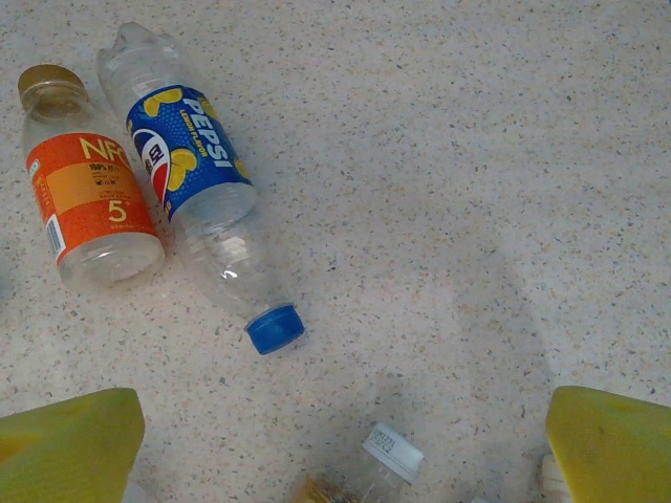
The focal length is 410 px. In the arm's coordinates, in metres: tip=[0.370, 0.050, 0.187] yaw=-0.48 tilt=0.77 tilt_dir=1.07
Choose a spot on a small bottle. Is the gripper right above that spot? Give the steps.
Small bottle: at (393, 453)
Going straight down, the gripper lands at: (337, 396)
Error right in the picture ≈ 0.029 m
Error up in the picture ≈ -0.028 m
Picture right, in the arm's axes = (cos(yaw), sin(yaw)) = (cos(-0.48), sin(-0.48)) = (0.887, -0.462)
Picture up, in the arm's axes = (-sin(yaw), cos(yaw)) = (0.462, 0.887)
Move = error right · picture right + error up · picture up = 0.029 · (0.887, -0.462) + (-0.028) · (0.462, 0.887) = (0.013, -0.038) m
Target = tip + move = (0.370, 0.050) + (0.013, -0.038) = (0.383, 0.012) m
Distance to move = √(0.013² + (-0.038)²) = 0.040 m
Lined up (within 0.02 m)? 0.040 ≥ 0.02, so no
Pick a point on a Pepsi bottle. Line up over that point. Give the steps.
Pepsi bottle: at (194, 157)
Going straight down, the gripper lands at: (337, 396)
Error right in the picture ≈ -0.083 m
Error up in the picture ≈ 0.133 m
Picture right, in the arm's axes = (cos(yaw), sin(yaw)) = (cos(-0.48), sin(-0.48)) = (0.887, -0.462)
Picture up, in the arm's axes = (-sin(yaw), cos(yaw)) = (0.462, 0.887)
Move = error right · picture right + error up · picture up = -0.083 · (0.887, -0.462) + 0.133 · (0.462, 0.887) = (-0.012, 0.156) m
Target = tip + move = (0.370, 0.050) + (-0.012, 0.156) = (0.358, 0.206) m
Distance to move = √((-0.012)² + 0.156²) = 0.156 m
Already lined up (within 0.02 m)? 0.156 ≥ 0.02, so no
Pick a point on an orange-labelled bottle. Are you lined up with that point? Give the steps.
Orange-labelled bottle: at (89, 194)
Going straight down, the gripper lands at: (337, 396)
Error right in the picture ≈ -0.142 m
Error up in the picture ≈ 0.111 m
Picture right, in the arm's axes = (cos(yaw), sin(yaw)) = (cos(-0.48), sin(-0.48)) = (0.887, -0.462)
Picture up, in the arm's axes = (-sin(yaw), cos(yaw)) = (0.462, 0.887)
Move = error right · picture right + error up · picture up = -0.142 · (0.887, -0.462) + 0.111 · (0.462, 0.887) = (-0.075, 0.164) m
Target = tip + move = (0.370, 0.050) + (-0.075, 0.164) = (0.295, 0.214) m
Distance to move = √((-0.075)² + 0.164²) = 0.180 m
Lined up (within 0.02 m)? 0.180 ≥ 0.02, so no
